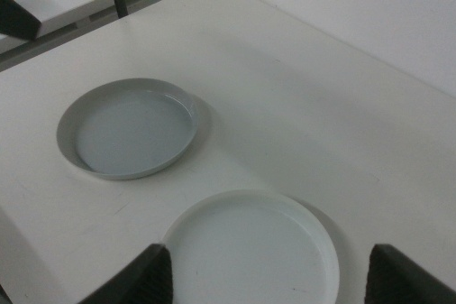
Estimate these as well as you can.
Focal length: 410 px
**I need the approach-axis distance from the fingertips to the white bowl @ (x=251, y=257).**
27.4 cm

